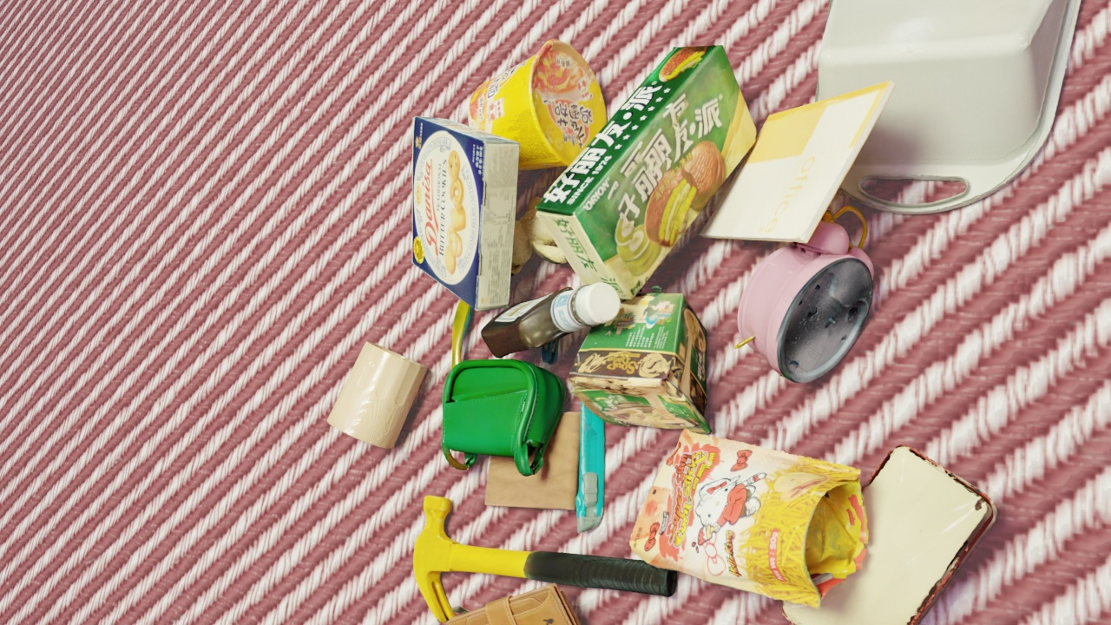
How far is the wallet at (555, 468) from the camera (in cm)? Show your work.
Edge pixels: (566, 411), (566, 510)
Physical span parallel to the image plane ≈ 10.4 cm
Span in pixels = 510 − 411 = 99 px
Focal length ≈ 800 px
Distance = focal length × physical span / span in pixels = 800 × 10.4 / 99 = 84.0 cm
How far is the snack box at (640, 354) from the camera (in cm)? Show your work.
Edge pixels: (569, 373), (706, 372)
Physical span parallel to the image plane ≈ 13.2 cm
Span in pixels = √((706 − 569)² + (373 − 372)²) = 137 px
Distance = focal length × physical span / span in pixels = 800 × 13.2 / 137 = 77.1 cm
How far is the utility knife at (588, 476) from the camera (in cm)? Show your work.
Edge pixels: (592, 411), (588, 531)
Physical span parallel to the image plane ≈ 12.1 cm
Span in pixels = √((592 − 588)² + (531 − 411)²) = 120 px
Distance = focal length × physical span / span in pixels = 800 × 12.1 / 120 = 80.7 cm
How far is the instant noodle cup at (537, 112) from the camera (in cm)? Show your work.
Edge pixels: (571, 45), (493, 134)
Physical span parallel to the image plane ≈ 13.5 cm
Span in pixels = √((571 − 493)² + (134 − 45)²) = 118 px
Distance = focal length × physical span / span in pixels = 800 × 13.5 / 118 = 91.5 cm
